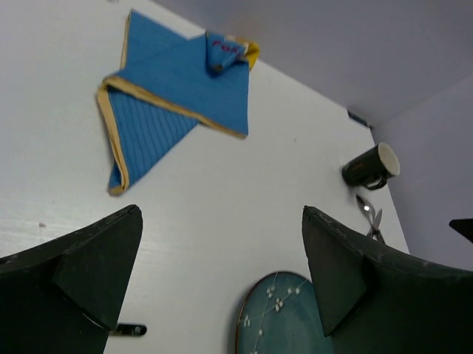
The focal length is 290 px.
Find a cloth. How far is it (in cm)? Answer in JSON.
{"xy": [176, 82], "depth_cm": 53.1}
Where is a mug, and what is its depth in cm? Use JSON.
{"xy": [370, 169], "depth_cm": 67.5}
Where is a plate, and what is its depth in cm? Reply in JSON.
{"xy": [278, 318], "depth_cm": 44.8}
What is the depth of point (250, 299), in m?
0.420
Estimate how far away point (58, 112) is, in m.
0.390
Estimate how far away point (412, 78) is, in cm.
81.7
